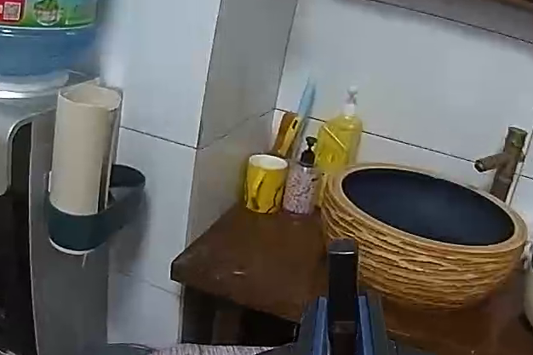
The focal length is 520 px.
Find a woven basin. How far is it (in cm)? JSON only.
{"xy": [448, 258], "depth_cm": 78.7}
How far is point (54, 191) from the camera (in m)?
0.67
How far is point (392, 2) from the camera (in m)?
1.11
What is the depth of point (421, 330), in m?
0.81
